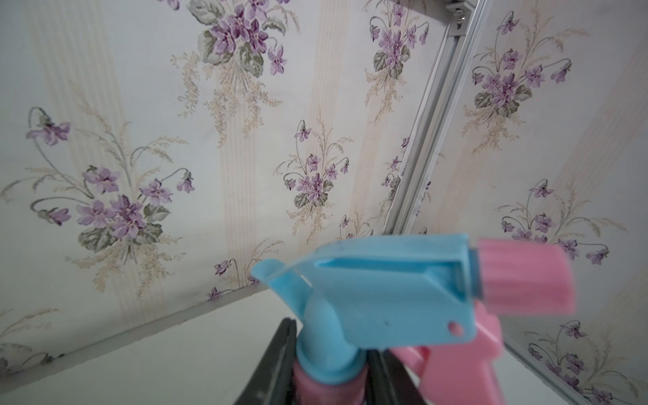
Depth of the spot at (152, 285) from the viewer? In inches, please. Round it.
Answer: Estimated at 10 in.
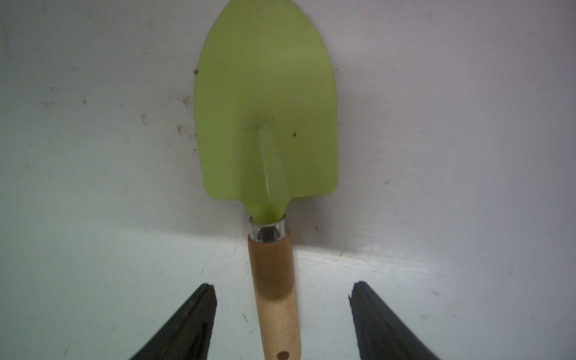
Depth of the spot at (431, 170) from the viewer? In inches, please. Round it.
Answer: Estimated at 4 in.
